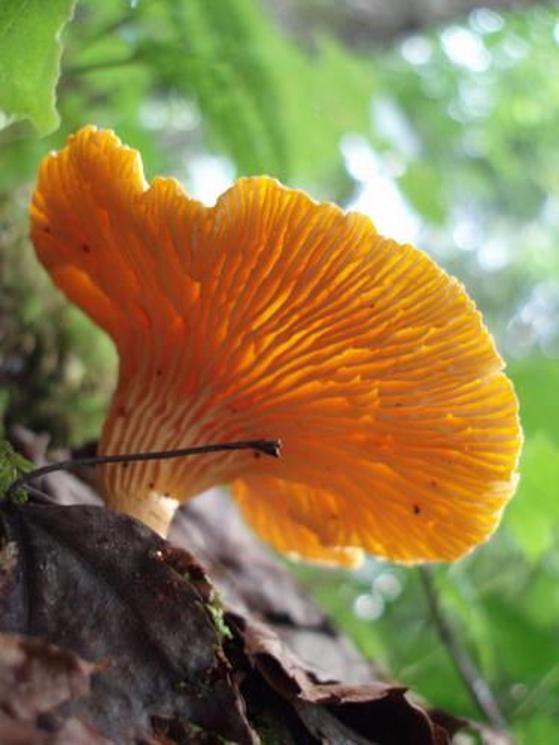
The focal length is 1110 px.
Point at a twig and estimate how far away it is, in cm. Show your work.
Location: (158, 455)
Edges: (9, 487), (280, 443)
Apparent span = √((280 − 9)² + (487 − 443)²) = 275 px
Physical span ≈ 2.8 cm
Distance = focal length × physical span / apparent span = 1110 × 2.8 / 275 = 11.3 cm
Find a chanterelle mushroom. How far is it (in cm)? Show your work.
Location: (282, 359)
Edges: (36, 189), (497, 511)
Apparent span = √((497 − 36)² + (511 − 189)²) = 562 px
Physical span ≈ 6.7 cm
Distance = focal length × physical span / apparent span = 1110 × 6.7 / 562 = 13.2 cm
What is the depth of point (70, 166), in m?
0.127
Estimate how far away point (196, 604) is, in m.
0.111
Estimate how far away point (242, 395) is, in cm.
13.8
